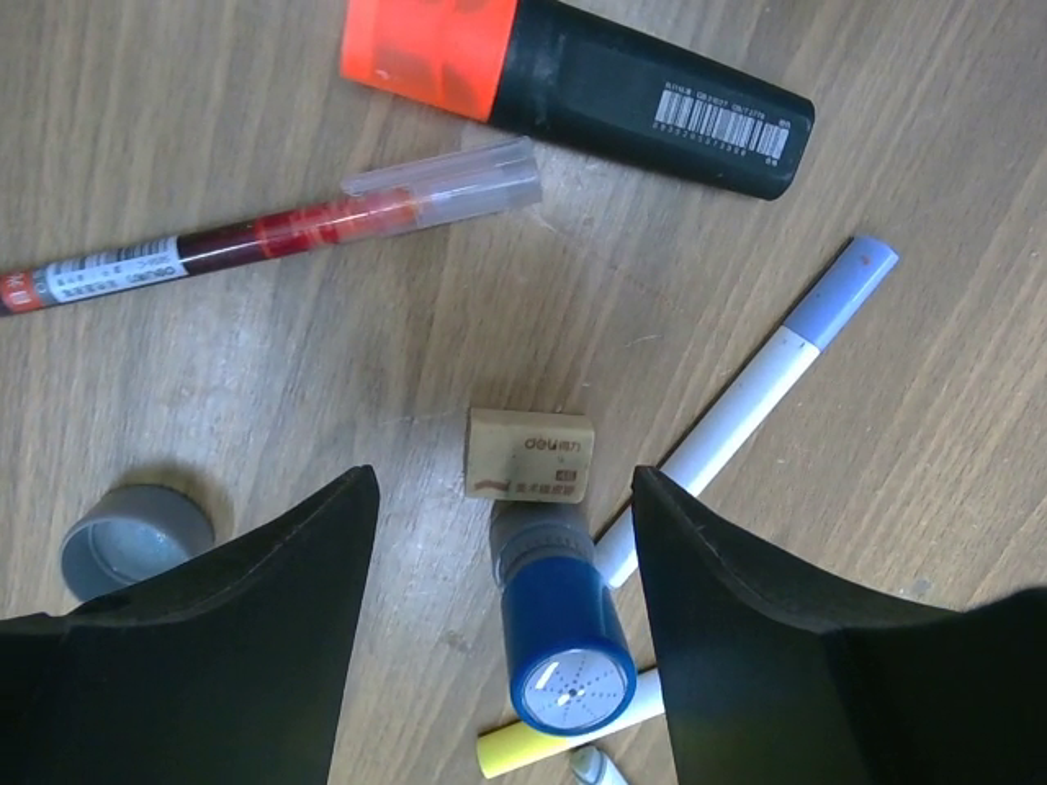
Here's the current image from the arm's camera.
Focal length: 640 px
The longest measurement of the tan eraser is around 3.3 centimeters.
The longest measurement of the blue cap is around 3.1 centimeters.
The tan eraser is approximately 2.3 centimeters in width.
